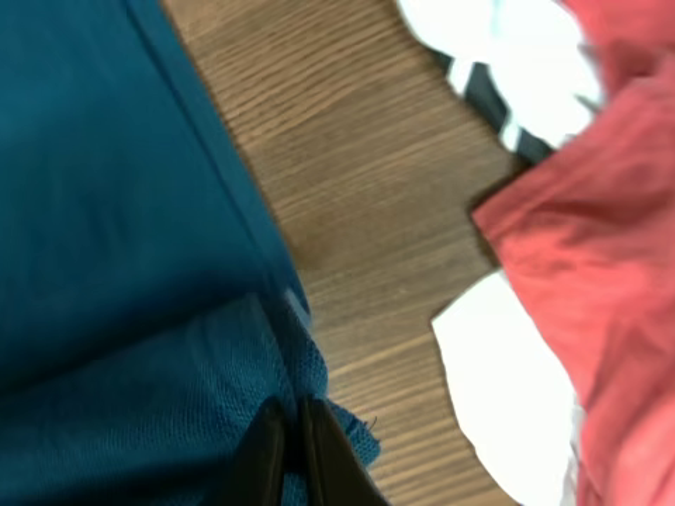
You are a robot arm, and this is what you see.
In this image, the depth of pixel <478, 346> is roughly 0.234 metres.
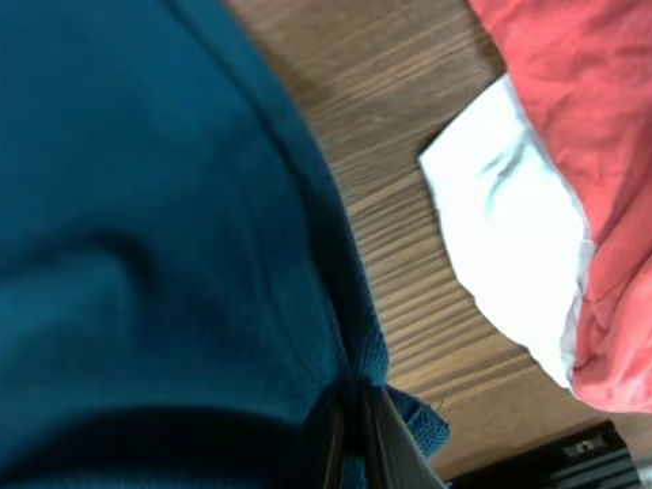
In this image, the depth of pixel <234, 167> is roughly 0.167 metres.
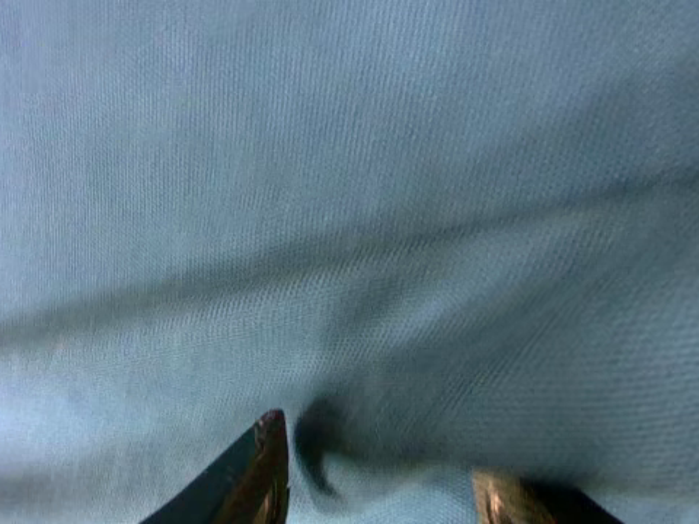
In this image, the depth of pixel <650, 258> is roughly 0.074 metres.
